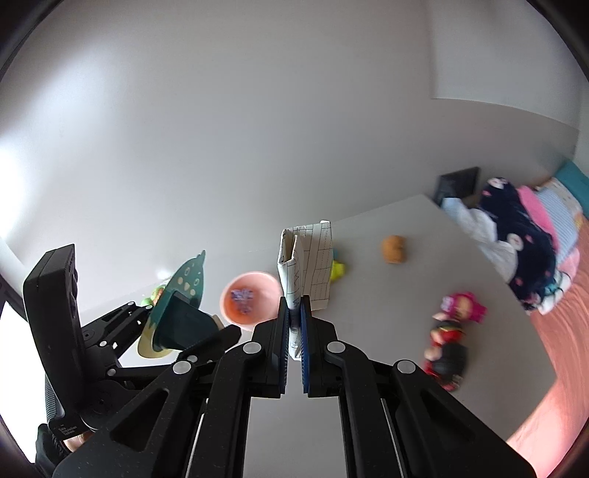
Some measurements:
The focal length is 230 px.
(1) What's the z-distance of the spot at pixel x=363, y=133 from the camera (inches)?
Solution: 12.8 inches or so.
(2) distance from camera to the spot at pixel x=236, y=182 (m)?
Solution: About 0.335 meters from the camera.
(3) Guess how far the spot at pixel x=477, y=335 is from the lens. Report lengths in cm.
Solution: Somewhere near 22.4 centimeters.
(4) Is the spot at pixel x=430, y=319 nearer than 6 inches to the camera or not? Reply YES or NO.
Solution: NO
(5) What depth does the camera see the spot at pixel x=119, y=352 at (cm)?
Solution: Roughly 12.8 centimeters from the viewpoint.
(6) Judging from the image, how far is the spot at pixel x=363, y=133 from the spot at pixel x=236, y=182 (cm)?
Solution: approx 22.2 centimeters
